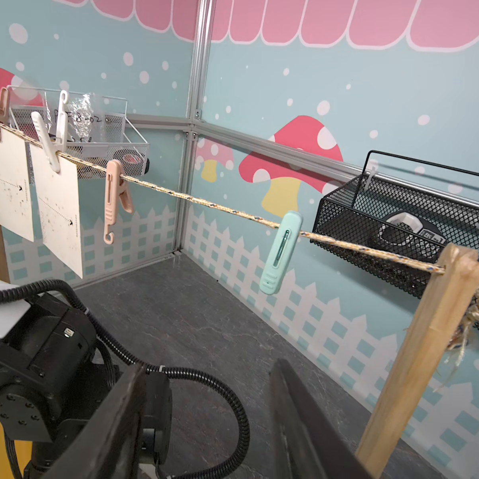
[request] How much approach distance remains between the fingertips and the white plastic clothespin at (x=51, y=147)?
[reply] 22.8 centimeters
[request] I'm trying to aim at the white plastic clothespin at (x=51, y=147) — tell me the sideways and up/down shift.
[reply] Left by 16.4 centimeters, up by 3.6 centimeters
